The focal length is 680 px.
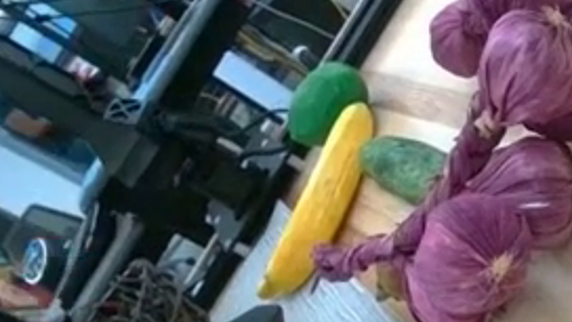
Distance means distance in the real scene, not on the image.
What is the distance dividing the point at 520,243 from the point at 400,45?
0.43 metres

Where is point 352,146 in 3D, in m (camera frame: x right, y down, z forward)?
(0.055, -0.012, 0.559)

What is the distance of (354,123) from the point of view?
0.57 meters

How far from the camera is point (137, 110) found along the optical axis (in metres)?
0.72

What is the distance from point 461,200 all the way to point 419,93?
289 millimetres

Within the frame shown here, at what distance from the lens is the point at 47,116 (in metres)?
0.69

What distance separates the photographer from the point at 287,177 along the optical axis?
2.355 feet

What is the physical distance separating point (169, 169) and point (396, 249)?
44.5 centimetres

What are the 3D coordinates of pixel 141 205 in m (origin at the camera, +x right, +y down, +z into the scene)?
(-0.193, 0.063, 1.000)

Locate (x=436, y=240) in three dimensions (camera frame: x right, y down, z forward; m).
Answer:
(0.057, 0.030, 0.253)

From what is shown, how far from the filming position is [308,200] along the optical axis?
21.46 inches

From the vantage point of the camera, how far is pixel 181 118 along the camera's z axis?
2.373ft

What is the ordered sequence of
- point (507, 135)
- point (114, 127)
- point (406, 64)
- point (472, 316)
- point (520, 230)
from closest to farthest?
point (520, 230) < point (472, 316) < point (507, 135) < point (406, 64) < point (114, 127)

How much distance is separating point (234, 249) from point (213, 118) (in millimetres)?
139

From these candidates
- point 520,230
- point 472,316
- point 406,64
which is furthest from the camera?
point 406,64

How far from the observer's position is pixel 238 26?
1090 millimetres

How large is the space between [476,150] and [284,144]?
17.18 inches

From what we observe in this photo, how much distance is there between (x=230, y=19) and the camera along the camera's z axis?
107.9cm

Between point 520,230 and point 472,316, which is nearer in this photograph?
point 520,230

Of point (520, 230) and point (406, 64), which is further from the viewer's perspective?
point (406, 64)

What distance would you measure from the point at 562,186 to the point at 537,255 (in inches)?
1.81

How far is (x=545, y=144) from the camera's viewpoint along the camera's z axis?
27.8 centimetres

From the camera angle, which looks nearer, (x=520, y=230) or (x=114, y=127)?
(x=520, y=230)
